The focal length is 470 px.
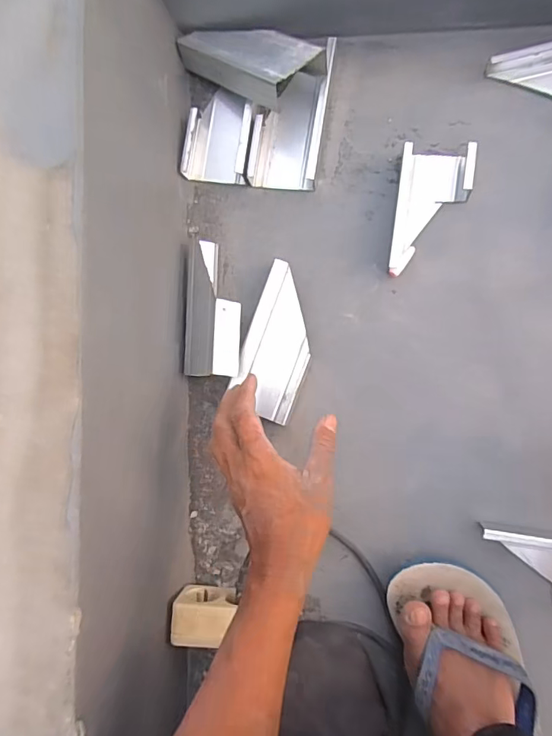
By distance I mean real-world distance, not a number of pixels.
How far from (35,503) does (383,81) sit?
56.0 centimetres

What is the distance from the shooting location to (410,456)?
0.536 m

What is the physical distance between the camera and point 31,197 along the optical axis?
373 mm

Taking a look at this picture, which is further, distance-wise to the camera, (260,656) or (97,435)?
(97,435)

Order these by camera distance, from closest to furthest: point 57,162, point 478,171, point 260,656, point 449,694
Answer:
1. point 260,656
2. point 57,162
3. point 449,694
4. point 478,171

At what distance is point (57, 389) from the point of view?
0.360 meters

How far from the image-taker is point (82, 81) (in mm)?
377

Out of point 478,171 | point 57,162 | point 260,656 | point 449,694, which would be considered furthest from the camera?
point 478,171

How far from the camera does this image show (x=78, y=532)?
1.153ft

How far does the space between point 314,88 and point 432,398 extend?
1.267 feet

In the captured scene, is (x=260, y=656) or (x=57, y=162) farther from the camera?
(x=57, y=162)

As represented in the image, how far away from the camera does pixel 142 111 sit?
471mm

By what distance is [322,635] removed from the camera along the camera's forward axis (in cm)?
43.9

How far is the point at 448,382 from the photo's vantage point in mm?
521

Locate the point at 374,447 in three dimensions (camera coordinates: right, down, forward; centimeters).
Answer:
(11.4, 9.2, 54.5)

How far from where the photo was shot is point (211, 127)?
1.891ft

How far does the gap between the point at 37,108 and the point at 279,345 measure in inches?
11.87

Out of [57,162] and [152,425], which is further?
[152,425]

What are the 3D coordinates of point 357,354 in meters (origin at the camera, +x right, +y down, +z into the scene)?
(0.093, -0.016, 0.540)

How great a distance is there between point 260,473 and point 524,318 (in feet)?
1.137

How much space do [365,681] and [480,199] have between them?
500 millimetres

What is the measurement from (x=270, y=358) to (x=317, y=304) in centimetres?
8.5

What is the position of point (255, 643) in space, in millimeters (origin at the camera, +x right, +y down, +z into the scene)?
(-15, 197, 338)
